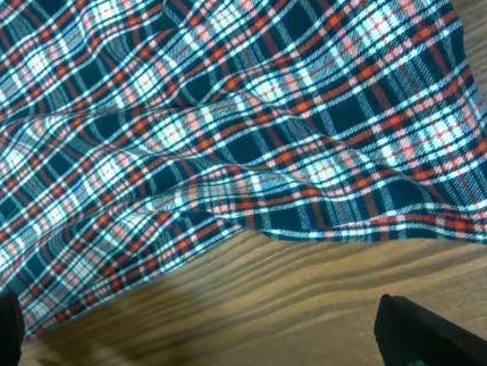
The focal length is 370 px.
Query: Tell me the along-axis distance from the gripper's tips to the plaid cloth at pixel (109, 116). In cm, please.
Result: Looks like 22.2 centimeters.
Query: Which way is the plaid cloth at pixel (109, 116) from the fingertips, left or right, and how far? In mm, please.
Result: About 82 millimeters to the left.
